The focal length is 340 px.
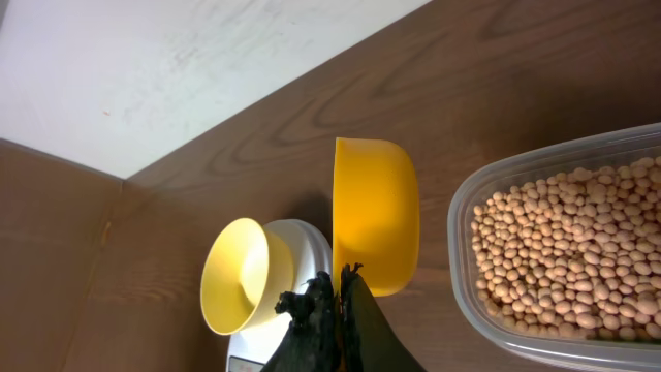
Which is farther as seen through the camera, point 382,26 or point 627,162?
point 382,26

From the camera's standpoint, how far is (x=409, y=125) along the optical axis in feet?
1.217

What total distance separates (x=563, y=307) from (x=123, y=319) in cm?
76.9

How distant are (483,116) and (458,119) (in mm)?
25

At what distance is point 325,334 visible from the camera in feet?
0.224

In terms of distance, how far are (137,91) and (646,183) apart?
27.97 inches

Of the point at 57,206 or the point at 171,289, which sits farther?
the point at 57,206

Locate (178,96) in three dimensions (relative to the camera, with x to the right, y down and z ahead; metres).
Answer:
(-0.279, -0.164, 0.626)

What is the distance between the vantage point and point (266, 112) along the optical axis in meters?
0.588

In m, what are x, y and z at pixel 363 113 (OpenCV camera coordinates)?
(0.046, -0.090, 0.427)

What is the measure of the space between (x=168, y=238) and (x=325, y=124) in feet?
1.387

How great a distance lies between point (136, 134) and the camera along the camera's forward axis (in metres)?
0.767

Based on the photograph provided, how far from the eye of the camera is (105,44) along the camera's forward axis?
52.3cm

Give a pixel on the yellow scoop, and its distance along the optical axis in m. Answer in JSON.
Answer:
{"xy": [377, 211], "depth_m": 0.111}

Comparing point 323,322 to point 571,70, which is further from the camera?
point 571,70

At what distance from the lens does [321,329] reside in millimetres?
70

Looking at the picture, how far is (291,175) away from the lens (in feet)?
1.569

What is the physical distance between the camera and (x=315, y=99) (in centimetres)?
50.4
